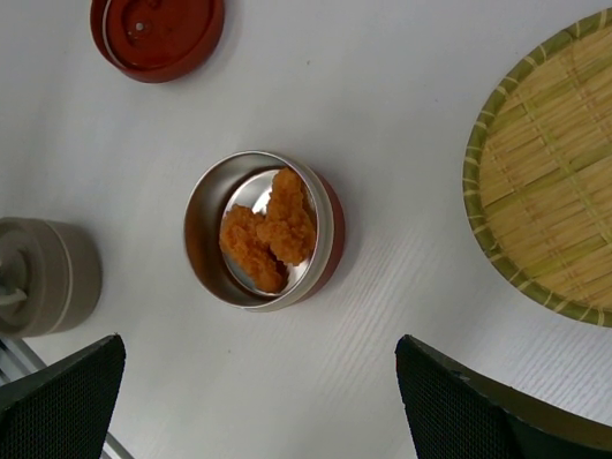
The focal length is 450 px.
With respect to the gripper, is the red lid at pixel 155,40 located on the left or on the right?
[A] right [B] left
[B]
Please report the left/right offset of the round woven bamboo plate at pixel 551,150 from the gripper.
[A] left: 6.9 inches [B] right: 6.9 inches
[B]
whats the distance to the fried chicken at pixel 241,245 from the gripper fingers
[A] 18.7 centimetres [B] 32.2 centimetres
[A]
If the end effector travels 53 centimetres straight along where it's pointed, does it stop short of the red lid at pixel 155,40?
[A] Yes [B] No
[B]
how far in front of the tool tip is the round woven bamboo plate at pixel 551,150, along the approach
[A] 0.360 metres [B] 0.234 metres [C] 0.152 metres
[C]
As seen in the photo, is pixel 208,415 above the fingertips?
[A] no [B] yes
[A]
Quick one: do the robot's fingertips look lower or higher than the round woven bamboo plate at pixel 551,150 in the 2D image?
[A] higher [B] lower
[B]
